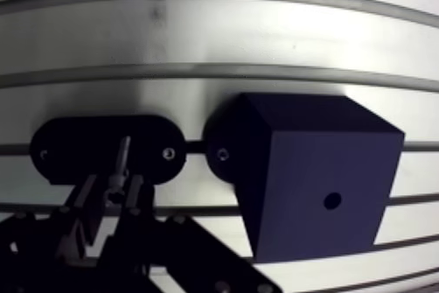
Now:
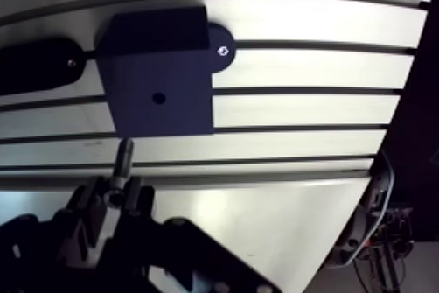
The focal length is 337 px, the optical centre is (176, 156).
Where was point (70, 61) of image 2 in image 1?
[167, 151]
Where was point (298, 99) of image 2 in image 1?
[406, 210]
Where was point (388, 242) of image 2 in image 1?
out of view
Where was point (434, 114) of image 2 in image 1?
hidden
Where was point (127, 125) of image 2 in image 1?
[273, 241]
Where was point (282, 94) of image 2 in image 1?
[393, 205]
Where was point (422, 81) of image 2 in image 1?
hidden
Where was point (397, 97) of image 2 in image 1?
out of view
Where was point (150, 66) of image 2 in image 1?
[335, 152]
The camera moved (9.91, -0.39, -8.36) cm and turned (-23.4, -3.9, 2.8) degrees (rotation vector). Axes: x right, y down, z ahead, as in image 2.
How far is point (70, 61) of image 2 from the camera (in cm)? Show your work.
In image 1: (167, 151)
Lens distortion: too large to triangulate
Depth by eye ≈ 27.6 cm
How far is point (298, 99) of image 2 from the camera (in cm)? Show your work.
In image 1: (406, 210)
Lens distortion: too large to triangulate
Depth by eye ≈ 30.9 cm
